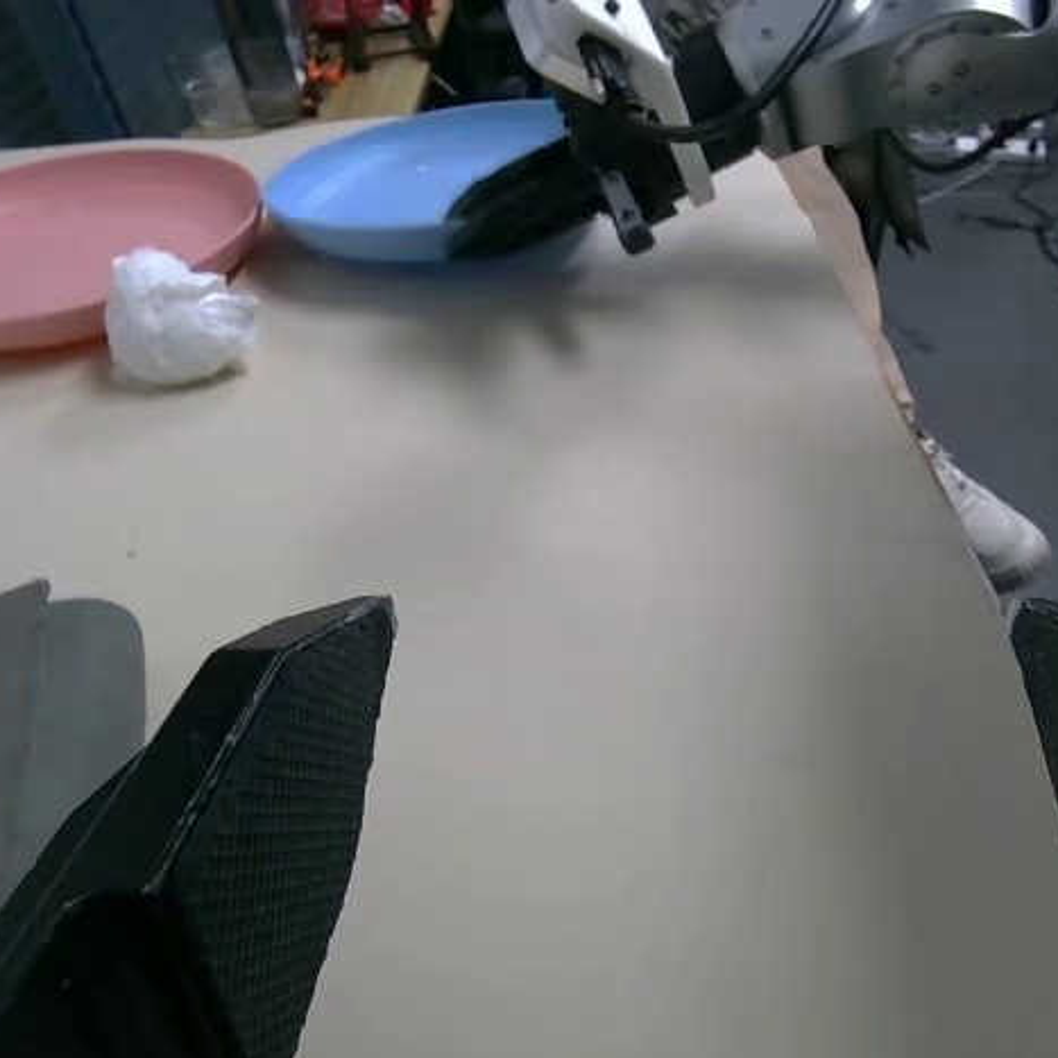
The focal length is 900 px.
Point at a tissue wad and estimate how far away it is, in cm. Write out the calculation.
Pixel: (180, 329)
Opposite edges: (181, 261), (181, 384)
Apparent size = 384 - 261 = 123 px
Actual size ≈ 5.1 cm
Distance = focal length · actual size / apparent size = 900 · 5.1 / 123 = 37.3 cm
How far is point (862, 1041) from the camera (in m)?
0.180
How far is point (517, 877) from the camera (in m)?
0.210
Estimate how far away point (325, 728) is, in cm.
8.2
